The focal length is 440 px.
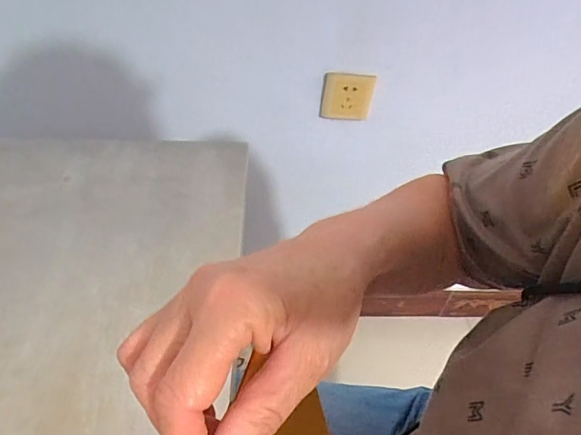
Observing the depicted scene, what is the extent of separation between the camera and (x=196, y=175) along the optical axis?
494 mm

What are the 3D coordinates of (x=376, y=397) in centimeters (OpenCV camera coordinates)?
(9.3, 19.5, 48.0)

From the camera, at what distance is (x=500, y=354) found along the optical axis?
267 millimetres

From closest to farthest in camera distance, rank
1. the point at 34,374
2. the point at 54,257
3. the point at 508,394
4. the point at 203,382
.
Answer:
the point at 203,382, the point at 508,394, the point at 34,374, the point at 54,257

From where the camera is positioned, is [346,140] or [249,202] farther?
[249,202]

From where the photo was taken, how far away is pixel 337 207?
1.018 meters

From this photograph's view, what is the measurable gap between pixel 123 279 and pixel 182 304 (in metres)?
0.204

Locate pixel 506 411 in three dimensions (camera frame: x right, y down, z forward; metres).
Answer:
(0.118, 0.106, 0.242)

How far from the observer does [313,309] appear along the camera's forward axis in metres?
0.194

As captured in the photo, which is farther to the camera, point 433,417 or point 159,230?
point 159,230

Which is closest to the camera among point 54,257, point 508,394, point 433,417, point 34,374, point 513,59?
point 508,394

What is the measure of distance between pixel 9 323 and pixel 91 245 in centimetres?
9.0

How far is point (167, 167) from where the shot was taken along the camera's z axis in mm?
493

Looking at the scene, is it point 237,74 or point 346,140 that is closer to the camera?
point 237,74

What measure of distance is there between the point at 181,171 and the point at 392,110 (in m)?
0.444

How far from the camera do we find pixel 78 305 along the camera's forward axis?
0.363 m

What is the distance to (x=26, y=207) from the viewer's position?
0.444 m

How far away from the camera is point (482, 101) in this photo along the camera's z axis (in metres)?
0.790

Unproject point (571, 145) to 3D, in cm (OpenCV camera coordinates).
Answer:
(16.2, -4.1, 25.6)

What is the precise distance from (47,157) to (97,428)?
320 mm

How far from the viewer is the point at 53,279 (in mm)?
378

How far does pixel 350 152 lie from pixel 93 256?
1.976 ft

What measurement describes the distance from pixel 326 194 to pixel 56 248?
2.164ft
